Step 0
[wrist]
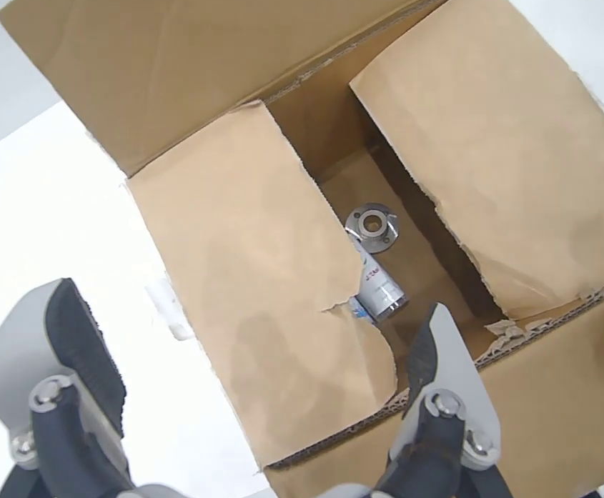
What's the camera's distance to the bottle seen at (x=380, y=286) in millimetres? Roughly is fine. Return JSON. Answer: {"estimate_mm": 354}
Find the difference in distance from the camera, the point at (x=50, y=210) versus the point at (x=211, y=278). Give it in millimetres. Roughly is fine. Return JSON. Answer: {"estimate_mm": 206}
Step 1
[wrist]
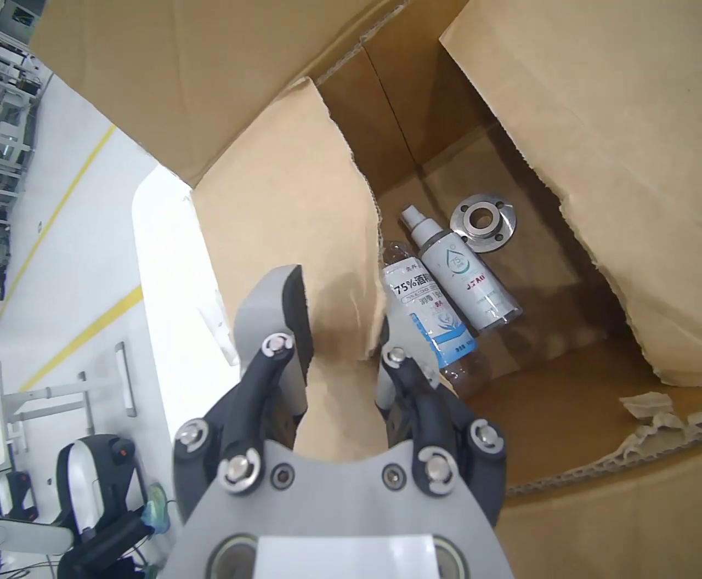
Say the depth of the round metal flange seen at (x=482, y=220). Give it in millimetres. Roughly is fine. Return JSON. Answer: {"estimate_mm": 241}
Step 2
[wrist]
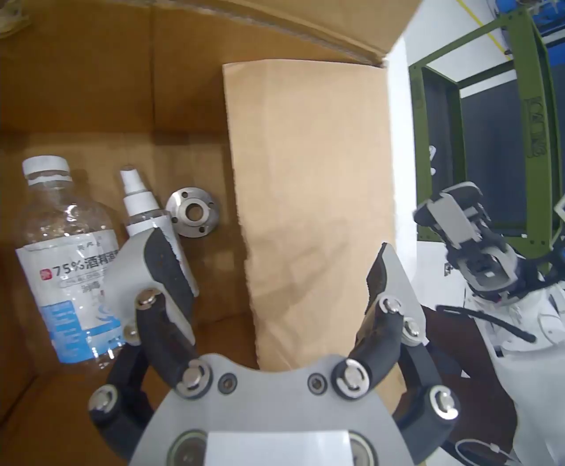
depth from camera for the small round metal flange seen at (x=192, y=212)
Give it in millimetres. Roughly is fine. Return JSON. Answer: {"estimate_mm": 240}
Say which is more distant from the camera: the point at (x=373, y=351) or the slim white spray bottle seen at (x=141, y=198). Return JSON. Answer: {"estimate": "slim white spray bottle seen at (x=141, y=198)"}
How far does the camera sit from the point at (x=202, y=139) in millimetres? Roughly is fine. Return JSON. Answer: {"estimate_mm": 240}
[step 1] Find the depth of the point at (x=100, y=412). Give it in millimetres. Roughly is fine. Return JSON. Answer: {"estimate_mm": 1742}
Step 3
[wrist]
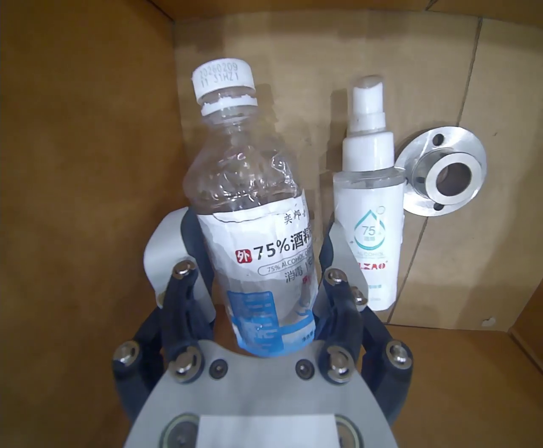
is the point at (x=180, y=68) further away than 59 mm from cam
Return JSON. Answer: {"estimate": true}
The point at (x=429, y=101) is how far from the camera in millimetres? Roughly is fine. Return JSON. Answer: {"estimate_mm": 113}
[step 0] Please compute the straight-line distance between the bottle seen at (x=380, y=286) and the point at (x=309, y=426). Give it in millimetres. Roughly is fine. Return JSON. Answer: {"estimate_mm": 188}
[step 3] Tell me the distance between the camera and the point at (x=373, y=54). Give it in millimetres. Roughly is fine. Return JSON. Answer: {"estimate_mm": 111}
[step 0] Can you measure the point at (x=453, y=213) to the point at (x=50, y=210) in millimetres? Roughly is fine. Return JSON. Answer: {"estimate_mm": 490}
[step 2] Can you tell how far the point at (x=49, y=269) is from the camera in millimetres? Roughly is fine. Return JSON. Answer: {"estimate_mm": 142}
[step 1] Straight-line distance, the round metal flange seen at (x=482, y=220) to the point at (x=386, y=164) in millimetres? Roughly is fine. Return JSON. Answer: {"estimate_mm": 103}
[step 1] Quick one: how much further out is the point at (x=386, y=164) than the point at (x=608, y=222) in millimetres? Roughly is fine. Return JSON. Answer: {"estimate_mm": 135}
